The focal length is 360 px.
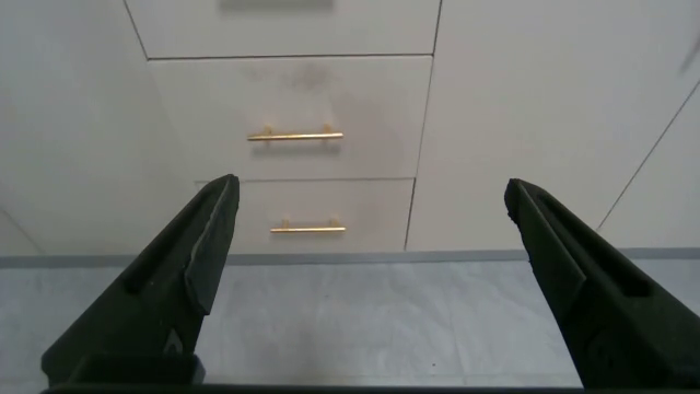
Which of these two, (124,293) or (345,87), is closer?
(124,293)

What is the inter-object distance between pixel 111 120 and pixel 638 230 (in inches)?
41.20

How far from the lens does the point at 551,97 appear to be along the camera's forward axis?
54.5cm

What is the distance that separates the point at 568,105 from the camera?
555 mm

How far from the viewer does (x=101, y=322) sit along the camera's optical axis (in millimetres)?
62

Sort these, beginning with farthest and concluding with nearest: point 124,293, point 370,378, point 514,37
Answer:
1. point 370,378
2. point 514,37
3. point 124,293

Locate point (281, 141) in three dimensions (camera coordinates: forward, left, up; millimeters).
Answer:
(583, 110, 85)

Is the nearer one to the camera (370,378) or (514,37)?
(514,37)

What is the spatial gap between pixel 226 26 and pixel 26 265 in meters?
0.76

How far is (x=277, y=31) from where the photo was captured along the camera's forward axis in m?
0.47

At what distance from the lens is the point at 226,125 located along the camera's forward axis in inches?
21.97

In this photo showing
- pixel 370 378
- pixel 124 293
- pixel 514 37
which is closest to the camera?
pixel 124 293

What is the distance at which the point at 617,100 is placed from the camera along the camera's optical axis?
0.55m

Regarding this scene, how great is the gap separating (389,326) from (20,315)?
756mm

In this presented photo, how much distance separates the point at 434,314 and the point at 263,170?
1.480 ft

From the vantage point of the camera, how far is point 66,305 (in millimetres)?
737

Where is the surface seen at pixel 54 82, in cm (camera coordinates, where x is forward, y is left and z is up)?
(50.3, 41.7, 15.7)

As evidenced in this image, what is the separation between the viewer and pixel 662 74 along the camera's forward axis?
521 millimetres

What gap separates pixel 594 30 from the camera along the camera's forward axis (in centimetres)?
47.6

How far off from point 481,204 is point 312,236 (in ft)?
1.15

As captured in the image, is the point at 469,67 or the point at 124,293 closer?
the point at 124,293

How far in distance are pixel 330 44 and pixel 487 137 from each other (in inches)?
11.70

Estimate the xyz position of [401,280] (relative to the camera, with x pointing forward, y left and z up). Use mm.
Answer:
(786, -116, -190)
